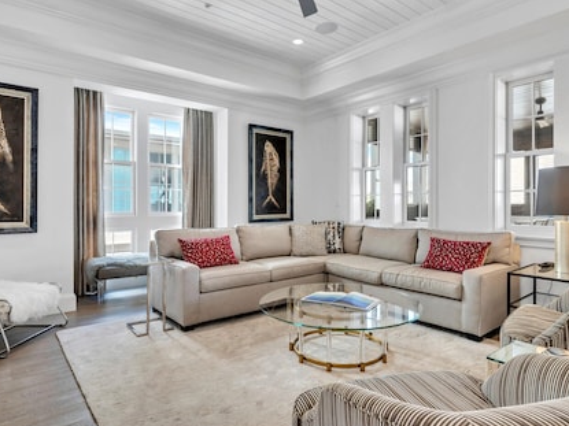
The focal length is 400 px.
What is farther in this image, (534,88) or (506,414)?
(534,88)

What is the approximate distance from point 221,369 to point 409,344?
1530 millimetres

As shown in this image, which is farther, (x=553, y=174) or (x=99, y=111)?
(x=99, y=111)

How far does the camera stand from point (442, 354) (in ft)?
10.1

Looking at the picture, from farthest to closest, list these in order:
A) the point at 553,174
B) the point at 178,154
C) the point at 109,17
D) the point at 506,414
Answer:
1. the point at 178,154
2. the point at 109,17
3. the point at 553,174
4. the point at 506,414

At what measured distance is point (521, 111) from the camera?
13.6ft

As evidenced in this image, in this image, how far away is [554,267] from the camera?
338cm

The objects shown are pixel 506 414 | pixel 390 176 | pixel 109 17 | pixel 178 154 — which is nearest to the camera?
pixel 506 414

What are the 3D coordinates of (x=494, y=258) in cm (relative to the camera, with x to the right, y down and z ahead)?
(204, 44, 383)

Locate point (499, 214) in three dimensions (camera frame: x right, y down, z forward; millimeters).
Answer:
(2301, 14, 4210)

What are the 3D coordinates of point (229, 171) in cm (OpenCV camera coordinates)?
(-77, -59, 578)

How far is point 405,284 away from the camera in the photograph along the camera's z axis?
3.85m

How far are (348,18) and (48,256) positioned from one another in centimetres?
395

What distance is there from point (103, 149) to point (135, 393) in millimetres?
3857

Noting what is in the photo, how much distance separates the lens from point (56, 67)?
4.27m

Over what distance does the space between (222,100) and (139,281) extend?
279 cm

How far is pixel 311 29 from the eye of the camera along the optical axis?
4.40 metres

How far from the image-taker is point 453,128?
4480mm

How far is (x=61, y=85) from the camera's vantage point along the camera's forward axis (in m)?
4.32

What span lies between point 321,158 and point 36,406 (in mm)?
4839

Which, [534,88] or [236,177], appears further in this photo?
[236,177]

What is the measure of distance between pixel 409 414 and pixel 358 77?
15.5 ft

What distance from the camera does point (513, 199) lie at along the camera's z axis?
4.18 m
